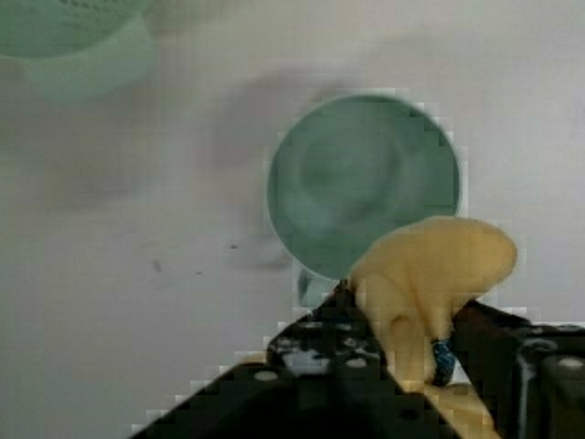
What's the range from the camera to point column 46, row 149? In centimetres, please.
42.5 centimeters from the camera.
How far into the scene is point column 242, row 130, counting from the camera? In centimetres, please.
42.7 centimeters, roughly.
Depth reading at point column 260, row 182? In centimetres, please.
Maybe 41.9 centimeters.
